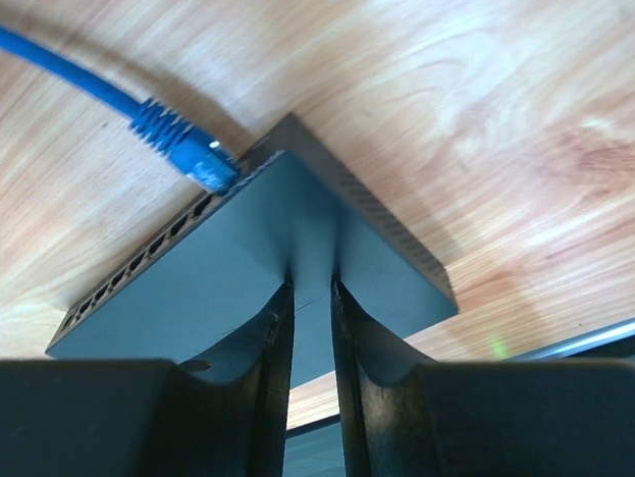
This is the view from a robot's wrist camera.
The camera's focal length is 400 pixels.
In camera coordinates, the surface at x=557, y=289 has a depth of 19 centimeters.
In camera coordinates, the surface at x=113, y=233 has a depth of 16 centimeters.
Straight-line distance, the surface at x=486, y=270 to the surface at x=110, y=25: 17 centimeters.
Between the surface at x=110, y=25 and the surface at x=266, y=422, the one that lies farther from the camera is the surface at x=110, y=25.
The distance from the camera to the surface at x=330, y=471 comes out to 34 centimeters.
The surface at x=486, y=270 appears at a camera distance of 18 centimeters.
The surface at x=60, y=163 lies at roughly 14 centimeters from the camera.
The segment joining the surface at x=330, y=471 and the surface at x=266, y=422 has a length of 32 centimeters.
